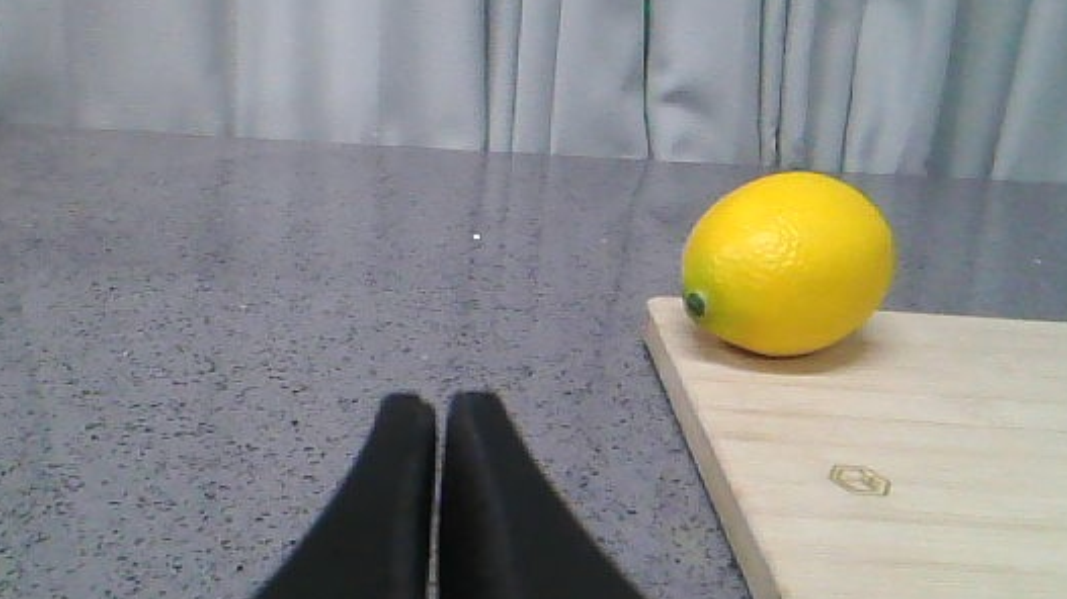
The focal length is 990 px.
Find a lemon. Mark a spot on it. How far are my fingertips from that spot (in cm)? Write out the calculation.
Where the fingertips would meet: pixel (439, 463), depth ≈ 11.6 cm
Lemon: pixel (788, 260), depth ≈ 35.0 cm
Forward = object depth − fingertip depth = 35.0 − 11.6 = 23.4 cm
Right of the fingertips ≈ 12.1 cm
Down from the fingertips ≈ -0.5 cm
Total distance = √(forward² + right² + down²) = √(23.4² + 12.1² + (-0.5)²) = 26.3 cm
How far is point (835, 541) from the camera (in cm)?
27.0
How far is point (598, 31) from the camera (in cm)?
71.8
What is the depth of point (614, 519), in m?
0.303
